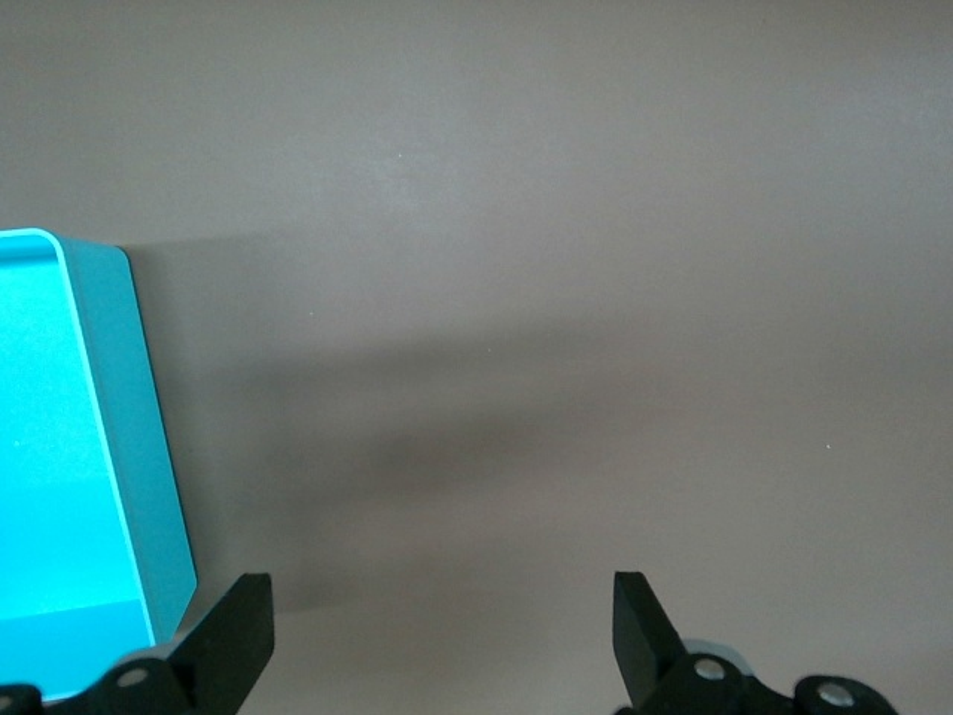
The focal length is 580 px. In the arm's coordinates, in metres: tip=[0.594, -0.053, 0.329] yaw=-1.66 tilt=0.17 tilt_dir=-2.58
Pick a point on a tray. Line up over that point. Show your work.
Tray: at (136, 449)
Going straight down, the gripper lands at: (427, 353)
Offset right in the image ≈ -0.216 m
Offset up in the image ≈ -0.050 m
Image right, in the arm's axes = (cos(yaw), sin(yaw)) = (cos(-1.66), sin(-1.66)) = (-0.089, -0.996)
Image up, in the arm's axes = (-sin(yaw), cos(yaw)) = (0.996, -0.089)
Move = offset right × image right + offset up × image up = -0.216 × (-0.089, -0.996) + (-0.050) × (0.996, -0.089) = (-0.031, 0.220) m
New position = tip + move = (0.594, -0.053) + (-0.031, 0.220) = (0.563, 0.167) m
Distance to move = √((-0.031)² + 0.220²) = 0.222 m
Already lined up (within 0.02 m)? 0.222 ≥ 0.02, so no
